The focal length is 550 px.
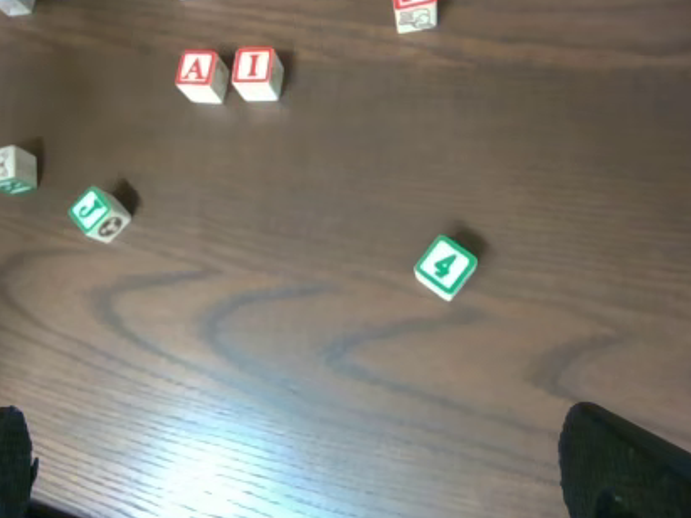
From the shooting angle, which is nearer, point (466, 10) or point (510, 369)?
point (510, 369)

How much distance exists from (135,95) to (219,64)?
90mm

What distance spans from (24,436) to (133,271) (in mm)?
354

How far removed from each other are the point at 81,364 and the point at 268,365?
6.16 inches

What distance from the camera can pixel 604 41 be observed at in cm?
39.7

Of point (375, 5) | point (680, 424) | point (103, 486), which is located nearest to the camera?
point (680, 424)

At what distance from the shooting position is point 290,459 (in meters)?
0.377

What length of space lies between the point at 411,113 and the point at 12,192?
348 millimetres

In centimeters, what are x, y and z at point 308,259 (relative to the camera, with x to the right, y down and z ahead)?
(-2.8, 0.0, 40.2)

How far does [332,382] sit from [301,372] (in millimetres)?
23

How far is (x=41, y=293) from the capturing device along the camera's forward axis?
435 mm

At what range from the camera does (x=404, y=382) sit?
37.5cm

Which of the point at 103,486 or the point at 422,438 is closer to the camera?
the point at 422,438

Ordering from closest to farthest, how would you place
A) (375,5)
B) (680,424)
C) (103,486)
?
(680,424) < (103,486) < (375,5)

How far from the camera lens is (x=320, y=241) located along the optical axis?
0.404 m

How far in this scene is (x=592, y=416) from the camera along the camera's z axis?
0.092 metres

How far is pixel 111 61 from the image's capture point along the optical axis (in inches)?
18.39

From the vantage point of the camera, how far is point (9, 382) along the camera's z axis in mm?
424

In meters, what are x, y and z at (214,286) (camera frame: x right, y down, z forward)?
(-0.101, 0.021, 0.411)

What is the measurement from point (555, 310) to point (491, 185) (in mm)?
93

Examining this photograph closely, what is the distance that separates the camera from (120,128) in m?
0.452

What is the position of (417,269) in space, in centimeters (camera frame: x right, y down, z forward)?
(4.5, 0.7, 35.8)

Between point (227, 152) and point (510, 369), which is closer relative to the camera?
point (510, 369)
